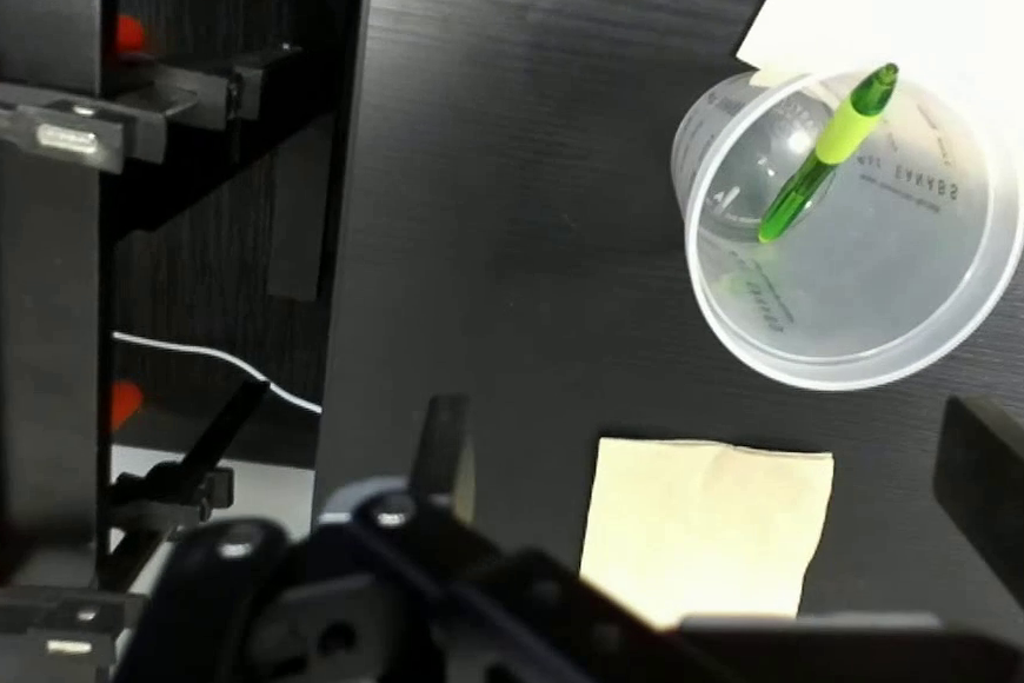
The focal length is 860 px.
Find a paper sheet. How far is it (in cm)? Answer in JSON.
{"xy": [710, 526], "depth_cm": 39.8}
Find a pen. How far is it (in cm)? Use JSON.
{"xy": [830, 153], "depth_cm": 25.0}
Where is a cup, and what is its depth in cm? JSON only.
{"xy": [839, 372], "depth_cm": 25.1}
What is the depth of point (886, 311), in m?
0.269
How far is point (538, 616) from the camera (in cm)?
8.8
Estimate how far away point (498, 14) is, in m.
0.317
